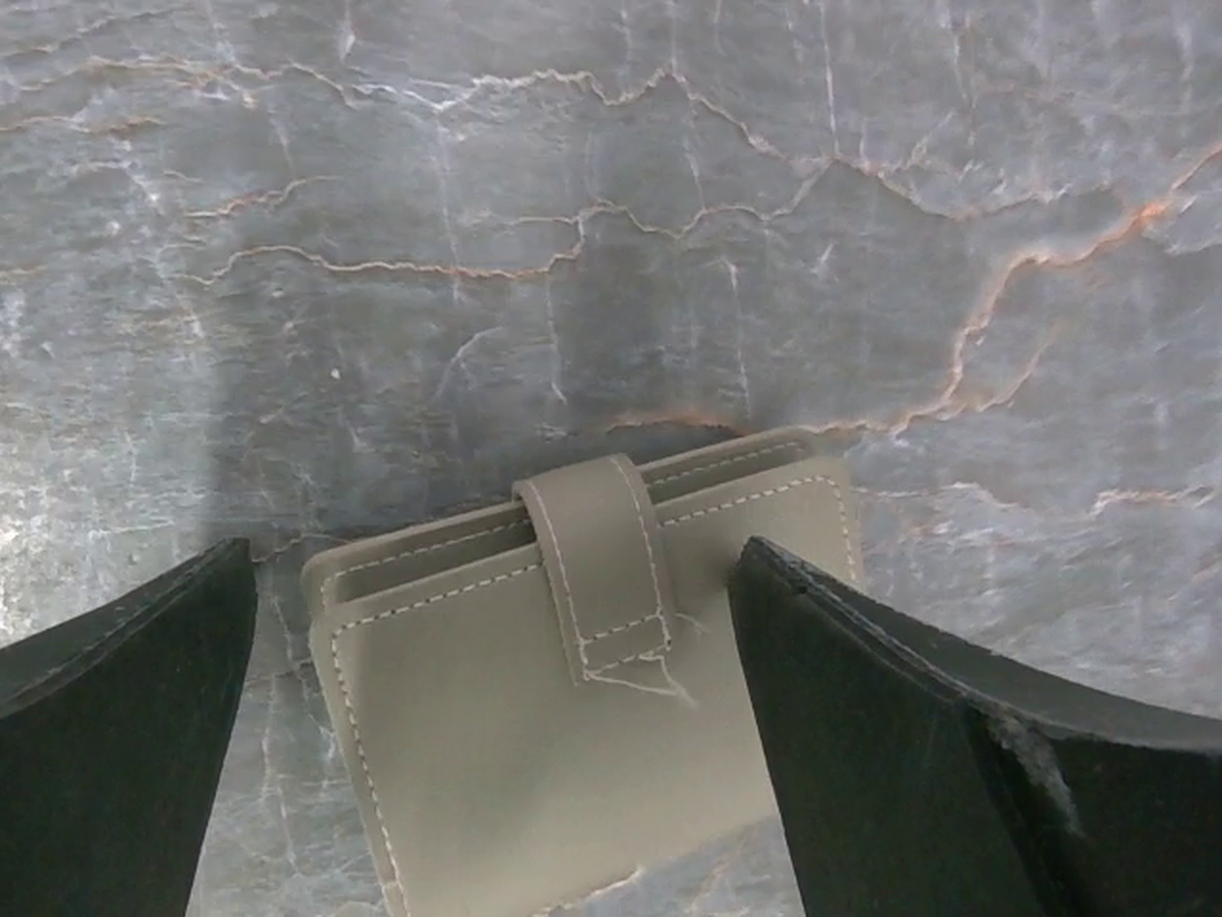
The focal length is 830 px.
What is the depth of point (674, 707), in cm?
15.1
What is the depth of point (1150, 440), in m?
0.196
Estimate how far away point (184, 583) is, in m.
0.117
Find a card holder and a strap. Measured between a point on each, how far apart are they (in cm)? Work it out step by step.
Card holder: pixel (524, 635), depth ≈ 14.1 cm
Strap: pixel (590, 511), depth ≈ 14.2 cm
Gap across the image ≈ 2.4 cm
Depth gap = 14.2 - 14.1 = 0.1 cm
Distance = √(gap across the image² + depth gap²) = √(2.4² + 0.1²) = 2.4 cm
